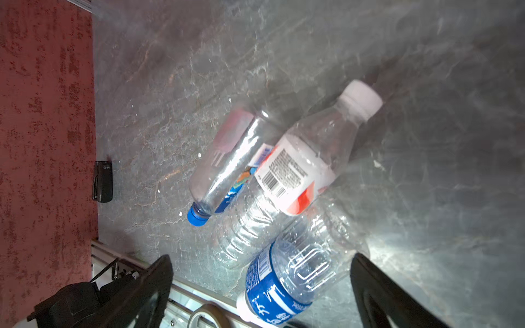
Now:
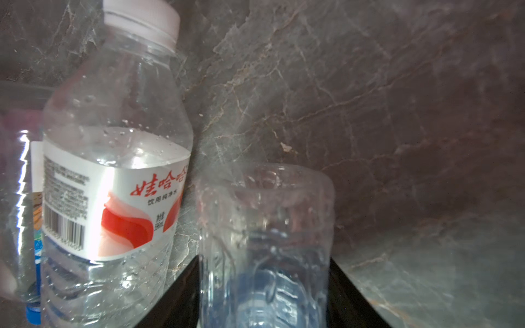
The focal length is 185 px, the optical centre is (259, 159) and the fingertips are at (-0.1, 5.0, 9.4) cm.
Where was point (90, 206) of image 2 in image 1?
[299, 187]
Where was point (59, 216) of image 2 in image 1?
[278, 182]
